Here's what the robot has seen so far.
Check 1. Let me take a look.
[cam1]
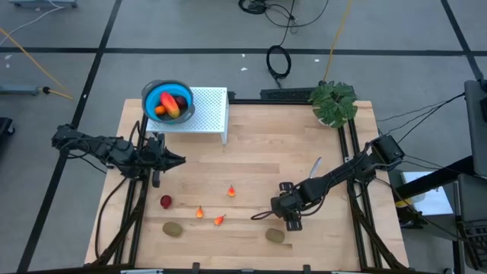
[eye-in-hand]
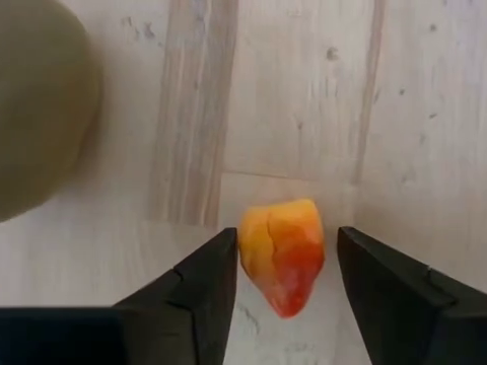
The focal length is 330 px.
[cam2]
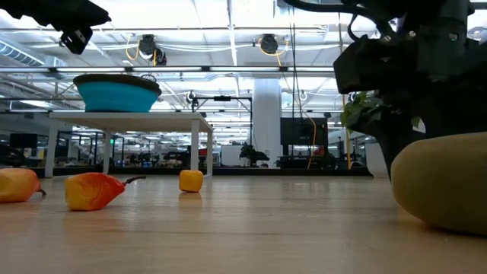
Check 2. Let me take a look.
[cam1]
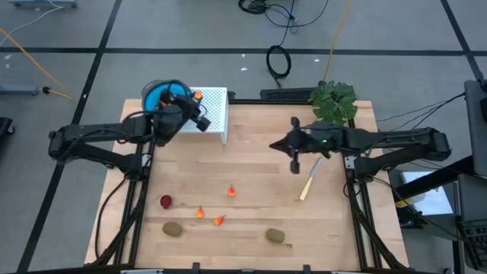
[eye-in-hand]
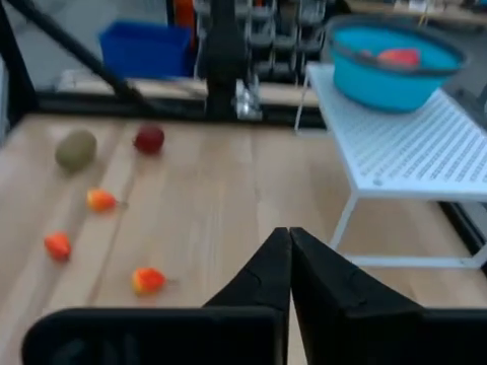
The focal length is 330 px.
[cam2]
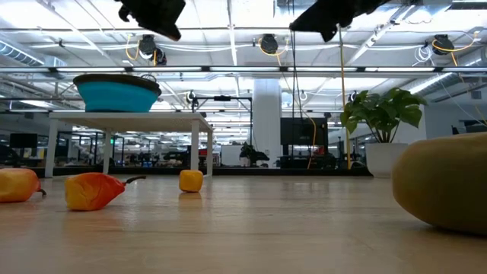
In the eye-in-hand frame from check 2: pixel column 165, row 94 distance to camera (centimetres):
68.7
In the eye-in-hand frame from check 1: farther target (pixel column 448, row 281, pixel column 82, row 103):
pixel column 82, row 103
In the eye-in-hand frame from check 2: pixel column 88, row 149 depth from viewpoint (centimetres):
51.9
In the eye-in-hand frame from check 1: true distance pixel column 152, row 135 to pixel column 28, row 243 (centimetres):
6.8
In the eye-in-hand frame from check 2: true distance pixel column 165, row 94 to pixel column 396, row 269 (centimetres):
53.7
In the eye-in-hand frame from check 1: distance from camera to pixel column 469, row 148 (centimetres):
10.4
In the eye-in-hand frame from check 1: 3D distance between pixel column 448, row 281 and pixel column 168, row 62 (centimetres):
10.6
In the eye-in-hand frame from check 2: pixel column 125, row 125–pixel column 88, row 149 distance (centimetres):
11.4
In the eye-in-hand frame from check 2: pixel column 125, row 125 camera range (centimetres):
61.7
